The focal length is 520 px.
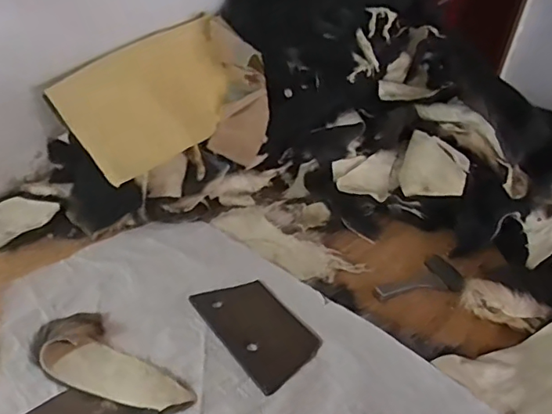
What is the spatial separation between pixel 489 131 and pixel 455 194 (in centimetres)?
11.5

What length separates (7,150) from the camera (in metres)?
0.790

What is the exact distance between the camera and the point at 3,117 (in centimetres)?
77.7

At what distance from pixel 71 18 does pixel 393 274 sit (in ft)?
1.905

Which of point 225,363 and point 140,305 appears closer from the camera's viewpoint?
point 225,363

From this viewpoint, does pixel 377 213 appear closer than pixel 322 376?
No

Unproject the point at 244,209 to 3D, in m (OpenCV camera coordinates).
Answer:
(-0.046, 0.006, 0.850)

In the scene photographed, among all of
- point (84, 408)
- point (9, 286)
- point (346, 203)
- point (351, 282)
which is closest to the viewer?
point (84, 408)

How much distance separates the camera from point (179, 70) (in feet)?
2.669

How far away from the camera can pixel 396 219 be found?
84.0 centimetres

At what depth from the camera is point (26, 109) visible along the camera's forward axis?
2.610 feet

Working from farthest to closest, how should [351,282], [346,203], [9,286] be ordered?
[346,203]
[351,282]
[9,286]

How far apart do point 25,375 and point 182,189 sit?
34.6 centimetres

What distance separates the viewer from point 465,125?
831 millimetres

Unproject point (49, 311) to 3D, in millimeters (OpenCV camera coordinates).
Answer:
(-262, 125, 650)

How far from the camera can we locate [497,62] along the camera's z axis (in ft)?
7.096

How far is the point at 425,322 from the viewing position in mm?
685

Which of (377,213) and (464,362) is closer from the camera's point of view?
(464,362)

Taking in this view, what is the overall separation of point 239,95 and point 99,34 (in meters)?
0.216

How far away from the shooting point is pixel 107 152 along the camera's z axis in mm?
766

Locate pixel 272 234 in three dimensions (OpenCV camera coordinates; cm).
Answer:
(-0.2, 4.2, 78.2)

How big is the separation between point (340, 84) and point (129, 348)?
0.522 metres

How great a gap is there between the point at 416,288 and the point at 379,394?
0.198 metres
